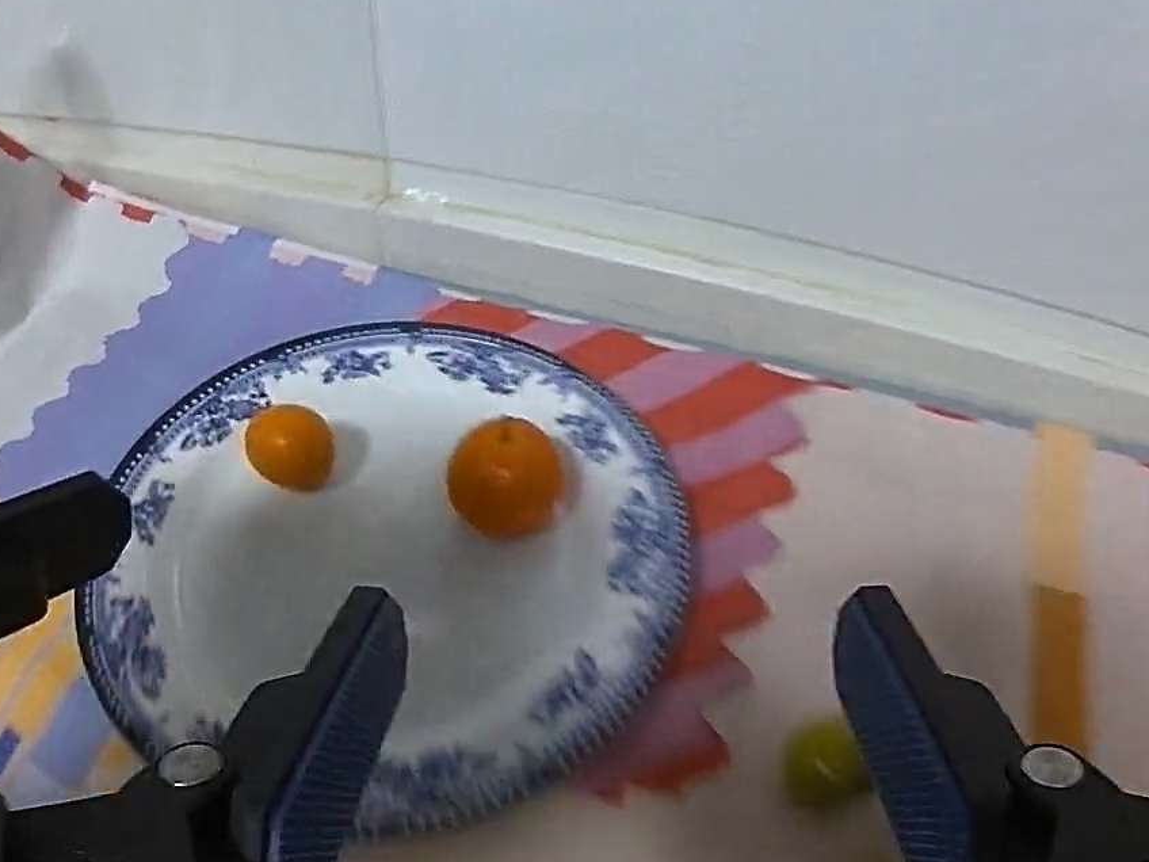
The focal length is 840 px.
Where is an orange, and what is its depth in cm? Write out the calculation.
Position in the image: (507, 468)
Edges: (459, 442), (554, 513)
Size in pixels = √((554 - 459)² + (513 - 442)²) = 119 px
Real size ≈ 4.0 cm
Depth = focal length × real size / size in pixels = 840 × 4.0 / 119 = 28.2 cm
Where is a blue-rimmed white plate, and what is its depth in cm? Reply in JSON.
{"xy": [537, 639], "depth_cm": 25.5}
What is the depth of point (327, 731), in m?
0.079
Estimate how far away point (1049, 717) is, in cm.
23.8
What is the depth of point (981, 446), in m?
0.320
